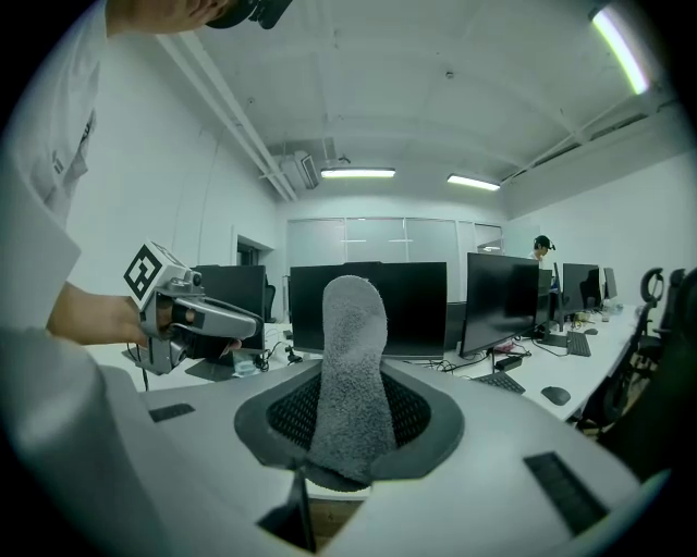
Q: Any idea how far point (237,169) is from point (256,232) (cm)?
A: 102.4 centimetres
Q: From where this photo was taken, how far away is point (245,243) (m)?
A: 2.464 metres
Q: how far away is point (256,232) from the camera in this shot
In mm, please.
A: 2478 millimetres
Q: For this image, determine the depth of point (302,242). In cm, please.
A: 318.4 centimetres
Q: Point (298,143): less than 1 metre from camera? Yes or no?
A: no
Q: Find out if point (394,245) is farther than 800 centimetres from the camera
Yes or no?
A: no
